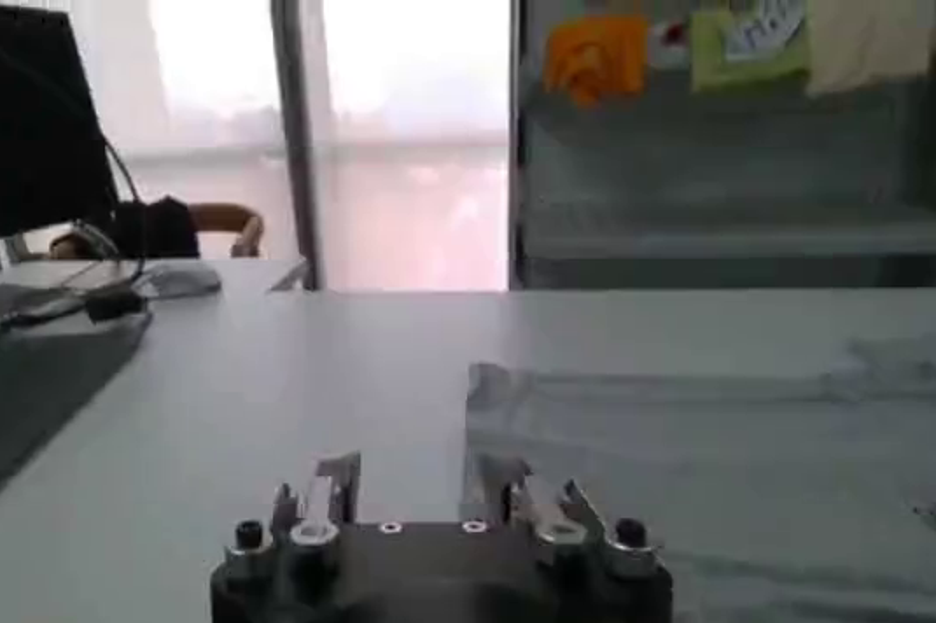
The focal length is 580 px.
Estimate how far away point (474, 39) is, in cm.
164.0
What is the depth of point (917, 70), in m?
1.006
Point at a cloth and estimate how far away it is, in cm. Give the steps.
Position in the image: (597, 48)
Edges: (546, 61), (646, 61)
Span in pixels = 646 - 546 = 100 px
True span ≈ 18.2 cm
Depth = focal length · true span / span in pixels = 580 · 18.2 / 100 = 105.6 cm
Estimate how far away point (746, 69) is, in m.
1.041
